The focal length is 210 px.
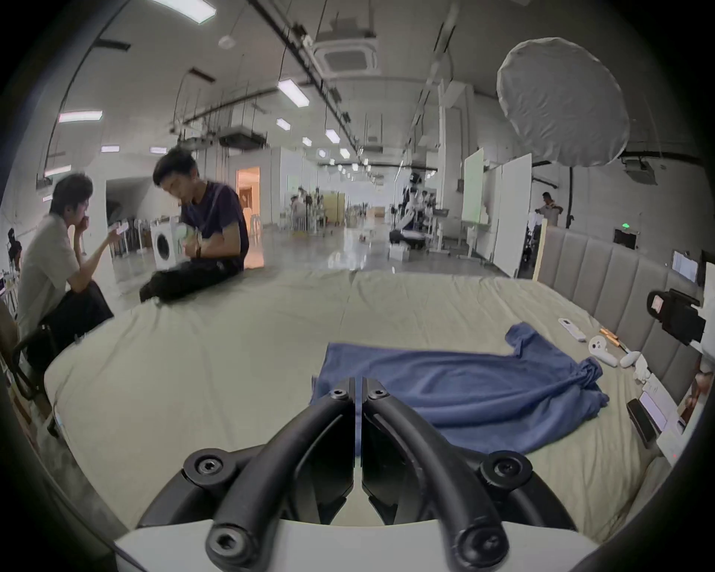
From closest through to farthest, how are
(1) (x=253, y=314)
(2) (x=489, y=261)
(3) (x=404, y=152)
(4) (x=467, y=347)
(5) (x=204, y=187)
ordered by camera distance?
(4) (x=467, y=347), (1) (x=253, y=314), (5) (x=204, y=187), (2) (x=489, y=261), (3) (x=404, y=152)

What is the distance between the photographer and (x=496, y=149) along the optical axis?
4764 mm

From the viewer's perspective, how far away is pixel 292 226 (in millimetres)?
5968

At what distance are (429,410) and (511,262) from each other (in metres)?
3.074

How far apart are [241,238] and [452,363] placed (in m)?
1.006

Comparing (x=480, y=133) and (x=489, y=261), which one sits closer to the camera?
(x=489, y=261)

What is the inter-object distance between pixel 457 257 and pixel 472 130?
13.875ft

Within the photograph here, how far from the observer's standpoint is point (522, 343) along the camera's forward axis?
428mm

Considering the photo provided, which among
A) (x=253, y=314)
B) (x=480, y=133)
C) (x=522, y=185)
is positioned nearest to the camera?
(x=253, y=314)

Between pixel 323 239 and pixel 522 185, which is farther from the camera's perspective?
pixel 323 239

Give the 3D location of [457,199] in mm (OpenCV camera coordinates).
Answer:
(2693, -2369, 5015)

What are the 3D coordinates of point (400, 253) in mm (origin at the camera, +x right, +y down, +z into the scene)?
(664, -523, 3217)

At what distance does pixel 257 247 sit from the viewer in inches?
165.81

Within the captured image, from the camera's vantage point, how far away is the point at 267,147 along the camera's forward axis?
5.643 metres

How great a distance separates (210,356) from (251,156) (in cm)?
779.5

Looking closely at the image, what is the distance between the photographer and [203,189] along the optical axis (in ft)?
2.415

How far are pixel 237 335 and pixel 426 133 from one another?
7.719 metres

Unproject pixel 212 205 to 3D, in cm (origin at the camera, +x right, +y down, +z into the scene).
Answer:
(-64.2, -36.1, 75.0)

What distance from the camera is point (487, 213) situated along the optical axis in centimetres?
332.1

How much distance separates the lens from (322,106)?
16.353 feet

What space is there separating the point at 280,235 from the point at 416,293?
5.420 meters

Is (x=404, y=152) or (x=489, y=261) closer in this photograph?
(x=489, y=261)

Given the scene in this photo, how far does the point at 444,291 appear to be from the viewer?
816 mm
